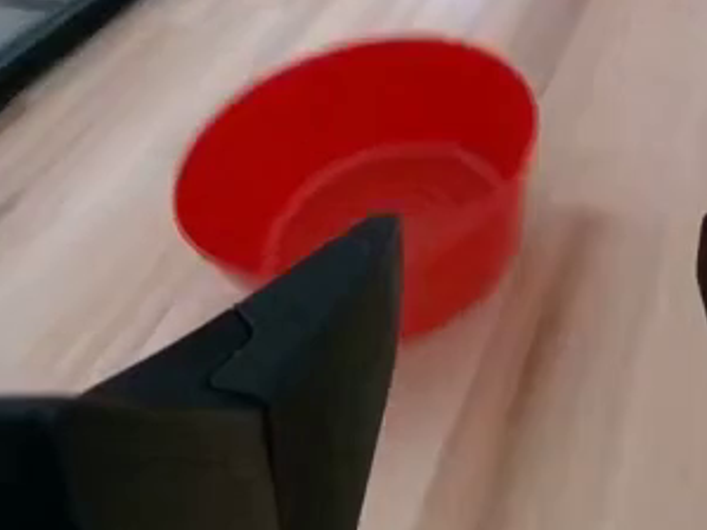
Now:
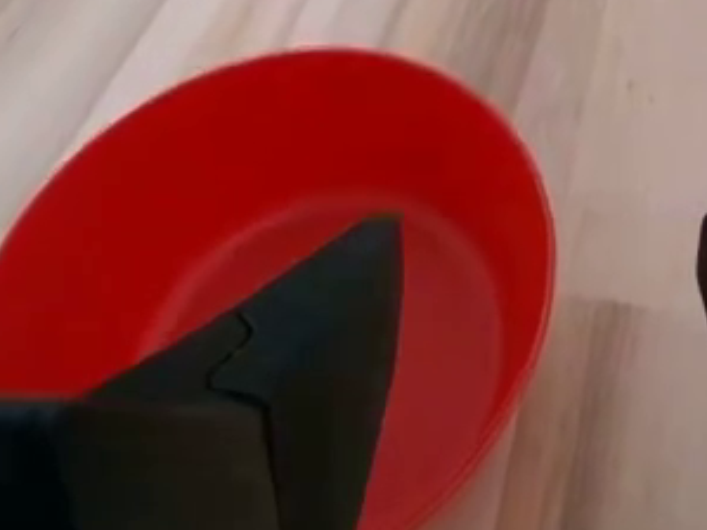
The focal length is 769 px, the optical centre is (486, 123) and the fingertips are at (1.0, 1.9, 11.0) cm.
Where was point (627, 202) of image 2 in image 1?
[609, 153]
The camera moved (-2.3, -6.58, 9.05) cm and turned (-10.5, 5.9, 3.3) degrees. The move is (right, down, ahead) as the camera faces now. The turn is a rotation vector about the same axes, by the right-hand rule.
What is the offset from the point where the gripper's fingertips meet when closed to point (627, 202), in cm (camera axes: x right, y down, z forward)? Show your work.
Same point in image 1: (609, 153)
Lens distortion: small
With the camera's turn undone = (609, 153) rotated by (10.5, -5.9, -3.3) degrees = (527, 7)
Shift in y = 7 - 202 = -195 px
Pixels from centre = 7 - 123 = -116 px
Depth = (focal length * move down - pixels from centre * move ahead) / shift = (769 * (-6.58) - (-116) * 9.05) / (-195) = (-5060.02 - (-1049.8)) / (-195) = -4010.22 / (-195) = 20.6 cm
Right of the camera = (x - centre x) * depth / focal length = (627 - 486) * 20.6 / 769 = 3.8 cm
Down from the camera = (y - centre y) * depth / focal length = (202 - 123) * 20.6 / 769 = 2.1 cm
Offset = (right, down, depth) - fingertips = (3.8, 2.1, 20.6) - (1.0, 1.9, 11.0) = (2.8, 0.2, 9.6) cm
Between the fingers? no
